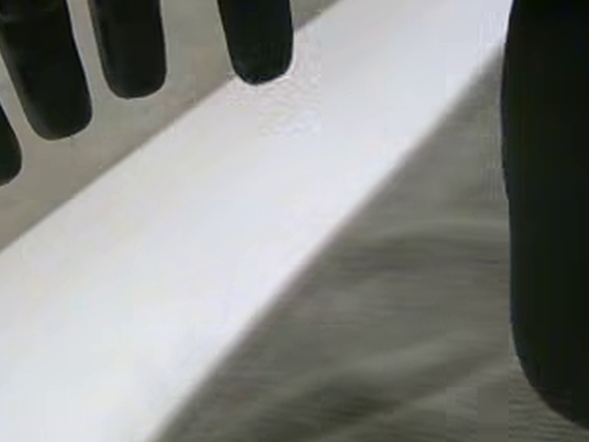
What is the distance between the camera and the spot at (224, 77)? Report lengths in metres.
0.697
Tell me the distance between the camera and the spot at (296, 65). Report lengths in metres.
0.644
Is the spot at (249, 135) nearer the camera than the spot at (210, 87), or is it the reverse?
spot at (249, 135)
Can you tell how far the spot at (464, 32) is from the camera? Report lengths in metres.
0.529
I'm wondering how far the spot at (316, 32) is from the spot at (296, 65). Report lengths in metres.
0.059
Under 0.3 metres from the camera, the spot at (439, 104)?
no
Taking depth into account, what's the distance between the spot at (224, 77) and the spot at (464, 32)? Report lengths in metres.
0.243
